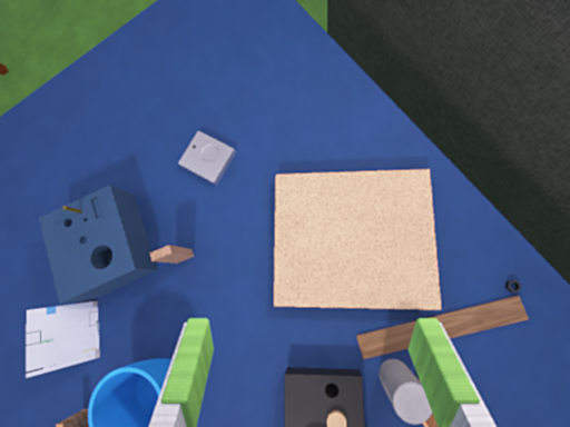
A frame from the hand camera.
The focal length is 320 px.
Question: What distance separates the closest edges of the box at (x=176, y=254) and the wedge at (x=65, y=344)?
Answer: 12.3 centimetres.

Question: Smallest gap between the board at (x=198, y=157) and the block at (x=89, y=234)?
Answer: 8.0 centimetres.

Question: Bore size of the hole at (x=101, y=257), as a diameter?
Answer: 3.0 centimetres.

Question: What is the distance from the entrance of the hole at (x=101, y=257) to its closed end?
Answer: 3.2 centimetres.

